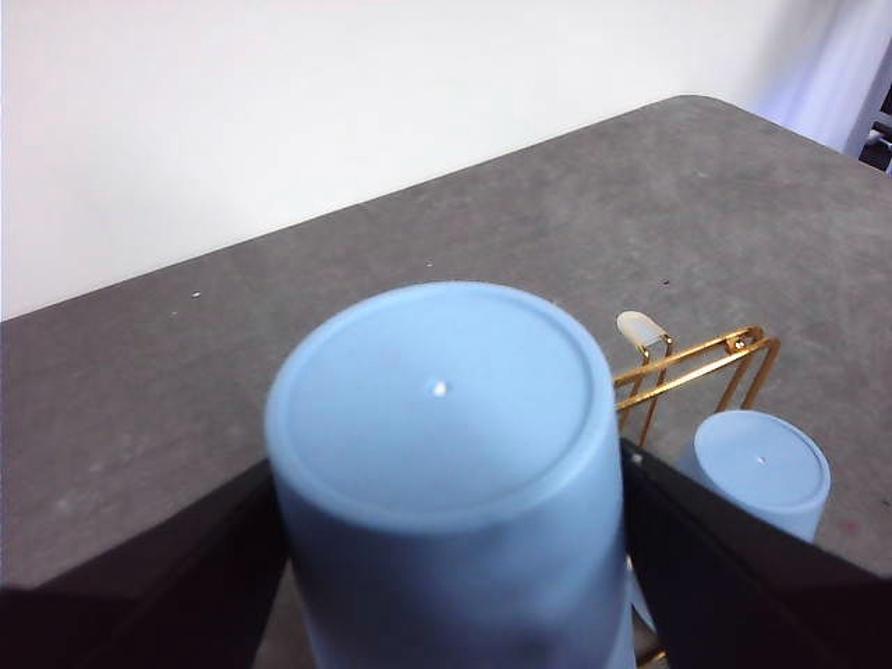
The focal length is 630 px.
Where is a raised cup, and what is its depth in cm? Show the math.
Location: (443, 418)
Edges: (278, 494), (620, 469)
Span in the image = √((620 - 278)² + (494 - 469)²) = 343 px
Real span ≈ 5.3 cm
Distance = focal length · real span / span in the image = 630 · 5.3 / 343 = 9.7 cm
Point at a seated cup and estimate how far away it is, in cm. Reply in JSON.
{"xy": [760, 467], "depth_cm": 28.1}
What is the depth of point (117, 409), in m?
0.495
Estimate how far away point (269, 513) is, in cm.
11.1
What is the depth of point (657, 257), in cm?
64.4
